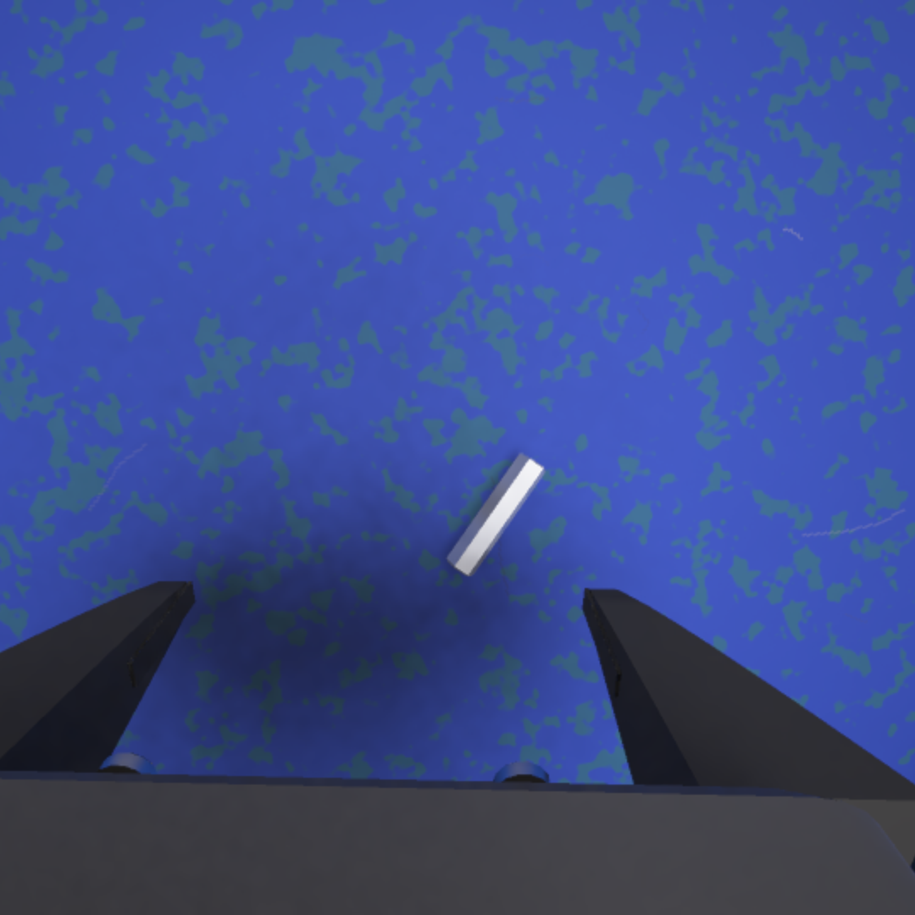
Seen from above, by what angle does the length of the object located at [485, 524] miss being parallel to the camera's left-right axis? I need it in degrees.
55 degrees
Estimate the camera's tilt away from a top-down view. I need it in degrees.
9 degrees
